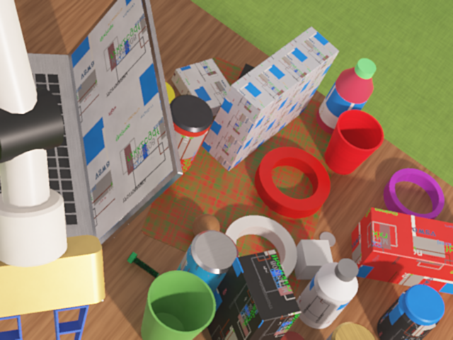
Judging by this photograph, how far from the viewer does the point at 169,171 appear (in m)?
1.489

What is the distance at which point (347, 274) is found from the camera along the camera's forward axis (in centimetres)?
156.7

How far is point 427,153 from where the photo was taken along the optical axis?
2788mm

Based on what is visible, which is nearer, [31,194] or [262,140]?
[31,194]

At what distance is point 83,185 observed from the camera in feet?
5.446

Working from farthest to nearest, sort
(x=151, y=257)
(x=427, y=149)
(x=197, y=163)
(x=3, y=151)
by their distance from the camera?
(x=427, y=149) → (x=197, y=163) → (x=151, y=257) → (x=3, y=151)

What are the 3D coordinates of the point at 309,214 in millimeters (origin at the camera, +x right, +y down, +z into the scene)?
(126, 67, 1756)

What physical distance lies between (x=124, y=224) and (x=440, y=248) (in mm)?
477

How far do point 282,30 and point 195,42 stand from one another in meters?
1.009

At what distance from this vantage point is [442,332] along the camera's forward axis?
1.718 meters

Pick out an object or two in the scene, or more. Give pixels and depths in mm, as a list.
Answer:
- jar (412,314): 1597 mm
- laptop (110,122): 1636 mm

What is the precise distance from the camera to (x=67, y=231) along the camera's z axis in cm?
161.0

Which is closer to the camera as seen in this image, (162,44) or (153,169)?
(153,169)

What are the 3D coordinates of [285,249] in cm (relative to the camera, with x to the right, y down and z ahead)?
(8.6, 11.6, 168.6)

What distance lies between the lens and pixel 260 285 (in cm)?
147.4

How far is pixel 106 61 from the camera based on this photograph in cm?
167.8

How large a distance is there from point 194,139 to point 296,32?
1284 mm

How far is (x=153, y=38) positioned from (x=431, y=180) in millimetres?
537
